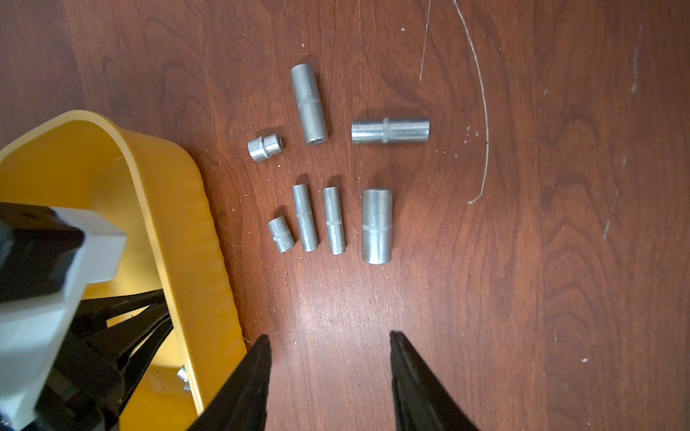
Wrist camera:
### Tell me which of point (555, 92) and point (141, 76) is more distant from the lens.
A: point (555, 92)
B: point (141, 76)
B: point (141, 76)

### How far is point (555, 92) located from point (163, 334)?
A: 0.21 meters
B: 0.33 meters
B: 0.33 meters

### So how far away from us is point (245, 344) in this picture?
A: 0.22 meters
B: 0.12 meters
A: 0.22 meters

### what depth is point (587, 279) at
A: 0.24 meters
B: 0.14 meters
B: 0.14 meters

